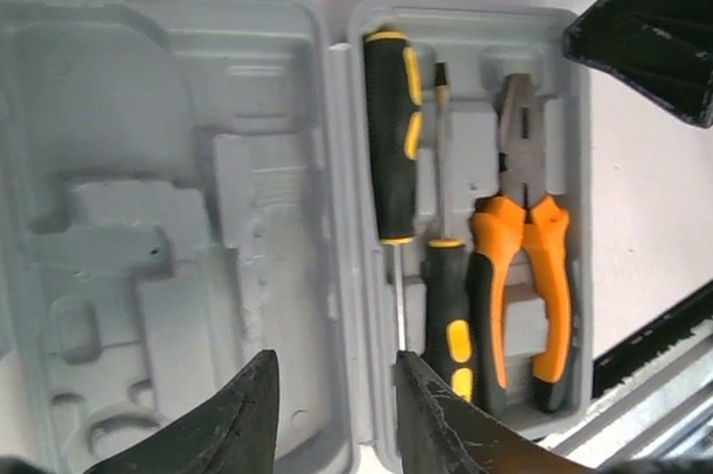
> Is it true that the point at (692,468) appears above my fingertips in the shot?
Nope.
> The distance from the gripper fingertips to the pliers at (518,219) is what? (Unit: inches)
Close to 5.5 inches.
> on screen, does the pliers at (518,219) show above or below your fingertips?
The pliers at (518,219) appears above the fingertips in the 2D image.
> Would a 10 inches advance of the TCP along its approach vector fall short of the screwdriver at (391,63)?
nope
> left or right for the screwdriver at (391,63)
Right for the screwdriver at (391,63).
